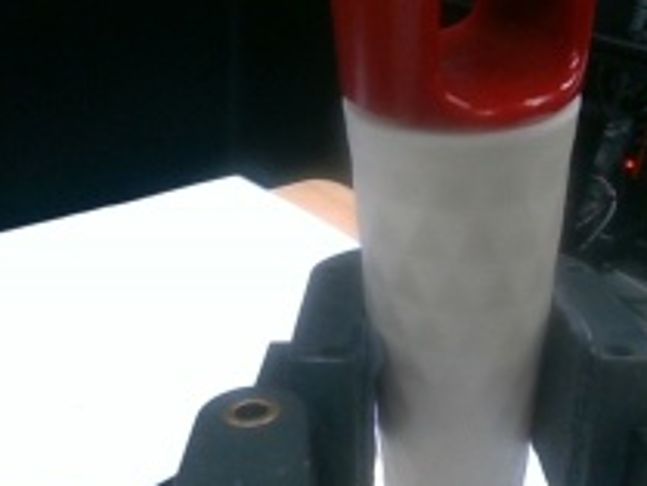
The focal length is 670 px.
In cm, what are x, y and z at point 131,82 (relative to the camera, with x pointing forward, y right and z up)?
(121.0, -32.4, 27.3)

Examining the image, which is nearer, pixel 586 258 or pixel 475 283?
pixel 475 283

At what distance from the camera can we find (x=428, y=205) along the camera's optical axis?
7.2 centimetres

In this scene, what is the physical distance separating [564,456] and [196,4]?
1.27 metres

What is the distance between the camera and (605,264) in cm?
185.7

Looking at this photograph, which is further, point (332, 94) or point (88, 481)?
point (332, 94)

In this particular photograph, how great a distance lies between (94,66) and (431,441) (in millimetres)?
1178

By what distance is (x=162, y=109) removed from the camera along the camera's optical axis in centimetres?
126.6

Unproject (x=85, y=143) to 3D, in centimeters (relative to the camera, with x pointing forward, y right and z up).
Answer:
(118.8, -39.6, 16.4)

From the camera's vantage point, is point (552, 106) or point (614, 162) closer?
point (552, 106)

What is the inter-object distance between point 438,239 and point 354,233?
46.4cm

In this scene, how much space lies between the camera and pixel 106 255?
44.9 centimetres

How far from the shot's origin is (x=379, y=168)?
0.239ft

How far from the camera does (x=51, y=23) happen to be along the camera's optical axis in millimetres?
1091

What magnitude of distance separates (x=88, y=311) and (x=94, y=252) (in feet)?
0.23

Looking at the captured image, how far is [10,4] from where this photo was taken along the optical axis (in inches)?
41.18

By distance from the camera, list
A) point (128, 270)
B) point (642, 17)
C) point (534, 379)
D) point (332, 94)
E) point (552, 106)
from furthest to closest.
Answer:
point (642, 17) > point (332, 94) > point (128, 270) > point (534, 379) > point (552, 106)

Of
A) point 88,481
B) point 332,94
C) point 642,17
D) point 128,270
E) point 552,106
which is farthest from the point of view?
point 642,17

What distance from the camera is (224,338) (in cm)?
37.6

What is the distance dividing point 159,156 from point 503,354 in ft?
4.15

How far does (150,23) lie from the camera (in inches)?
47.15

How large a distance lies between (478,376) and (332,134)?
4.922ft

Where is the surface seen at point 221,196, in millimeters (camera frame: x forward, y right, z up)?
(543, -78, 36)
